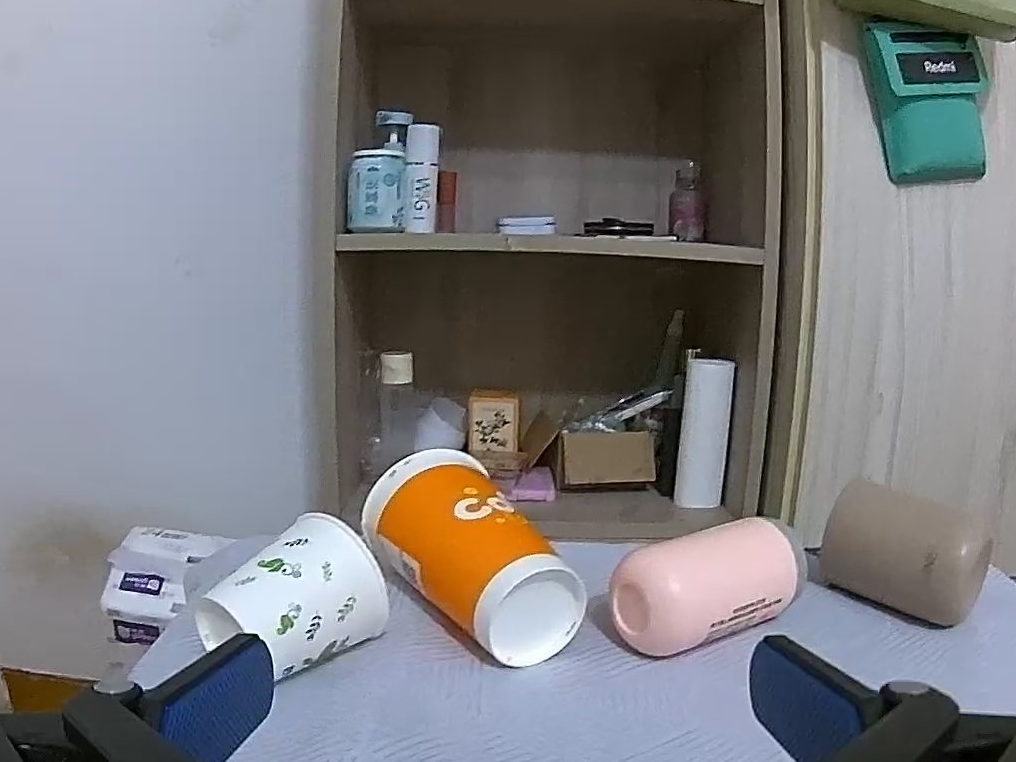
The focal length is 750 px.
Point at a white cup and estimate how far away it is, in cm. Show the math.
Pixel: (313, 592)
Endpoints: (255, 557), (333, 655)
Size in the image = sqrt((333 - 255)**2 + (655 - 557)**2) = 125 px
Physical size ~ 6.2 cm
Distance from the camera = focal length * physical size / size in the image = 750 * 6.2 / 125 = 37.2 cm
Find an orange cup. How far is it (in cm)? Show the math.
Pixel: (435, 520)
Endpoints: (431, 602), (520, 514)
Size in the image = sqrt((520 - 431)**2 + (602 - 514)**2) = 125 px
Physical size ~ 6.8 cm
Distance from the camera = focal length * physical size / size in the image = 750 * 6.8 / 125 = 40.8 cm
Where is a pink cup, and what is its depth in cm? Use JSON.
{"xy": [685, 592], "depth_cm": 37.4}
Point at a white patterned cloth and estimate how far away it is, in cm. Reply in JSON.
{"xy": [402, 741], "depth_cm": 30.9}
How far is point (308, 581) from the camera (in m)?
0.35
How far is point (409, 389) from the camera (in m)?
0.94
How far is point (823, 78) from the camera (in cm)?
63.8
